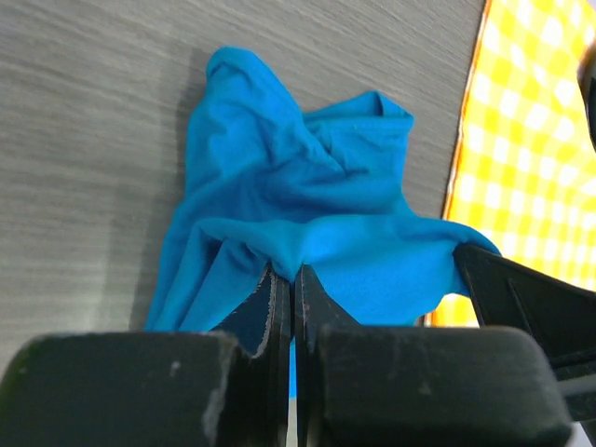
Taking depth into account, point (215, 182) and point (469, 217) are 27.8 cm apart.
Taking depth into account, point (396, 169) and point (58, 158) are 22.5 cm apart.
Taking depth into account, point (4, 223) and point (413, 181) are 29.0 cm apart.
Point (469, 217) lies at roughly 37.0 cm from the camera.
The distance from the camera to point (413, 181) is 32.6 cm.
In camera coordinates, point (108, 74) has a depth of 18.9 cm.
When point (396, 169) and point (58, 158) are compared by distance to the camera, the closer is point (58, 158).
